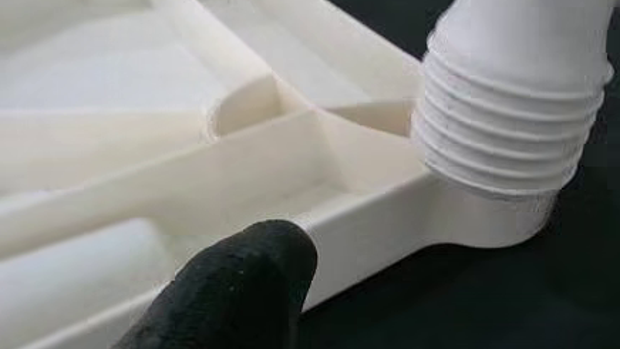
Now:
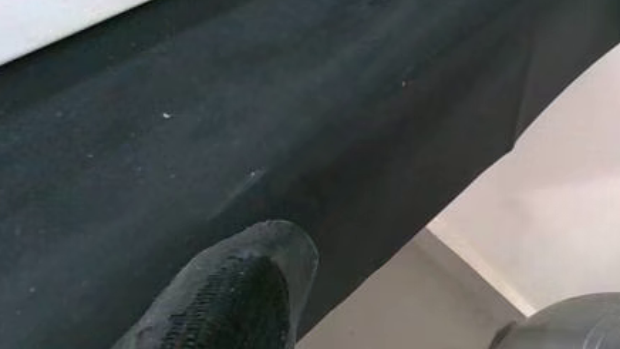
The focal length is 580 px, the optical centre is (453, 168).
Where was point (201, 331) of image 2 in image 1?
on the gripper
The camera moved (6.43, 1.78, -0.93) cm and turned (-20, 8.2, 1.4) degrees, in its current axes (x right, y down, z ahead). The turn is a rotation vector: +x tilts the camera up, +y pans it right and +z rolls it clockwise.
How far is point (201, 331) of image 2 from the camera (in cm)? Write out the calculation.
In image 1: it moves with the camera, so can't triangulate
Estimated depth ≈ 6.9 cm
